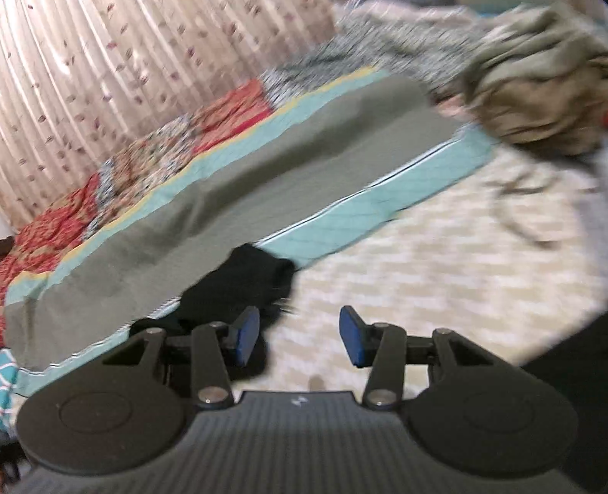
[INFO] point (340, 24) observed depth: 826 mm
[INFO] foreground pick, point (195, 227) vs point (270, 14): point (195, 227)
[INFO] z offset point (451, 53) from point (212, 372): 380 mm
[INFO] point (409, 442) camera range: 42 mm
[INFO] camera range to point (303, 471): 37 mm
